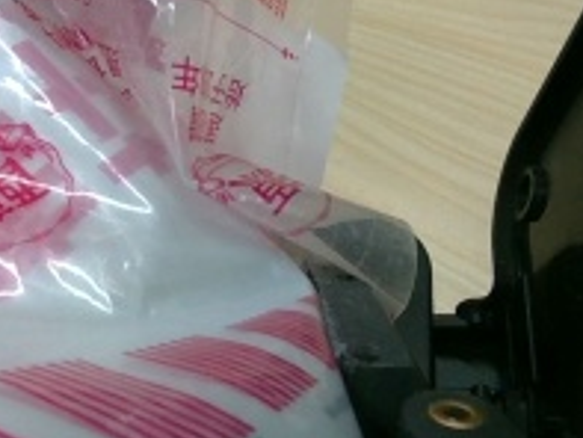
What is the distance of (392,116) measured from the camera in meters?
0.286

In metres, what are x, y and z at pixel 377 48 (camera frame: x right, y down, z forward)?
(0.039, -0.080, 0.316)

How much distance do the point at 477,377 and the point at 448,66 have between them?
220 millimetres

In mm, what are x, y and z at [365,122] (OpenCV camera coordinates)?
(31, -41, 287)

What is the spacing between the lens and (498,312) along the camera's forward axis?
0.349 feet

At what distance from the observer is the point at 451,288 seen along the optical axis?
230mm

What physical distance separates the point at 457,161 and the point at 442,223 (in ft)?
0.104

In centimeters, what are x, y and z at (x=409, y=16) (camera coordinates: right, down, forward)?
(5.6, -9.8, 32.7)

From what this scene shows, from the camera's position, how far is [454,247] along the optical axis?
0.788 feet

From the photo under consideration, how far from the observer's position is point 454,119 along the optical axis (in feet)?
0.918

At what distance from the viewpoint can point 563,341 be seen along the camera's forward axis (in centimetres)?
8.7

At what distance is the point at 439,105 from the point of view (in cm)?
28.7

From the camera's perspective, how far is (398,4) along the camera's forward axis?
33.5cm

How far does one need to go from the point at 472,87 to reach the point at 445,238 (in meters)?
0.082

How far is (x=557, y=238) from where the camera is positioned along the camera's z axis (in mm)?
92
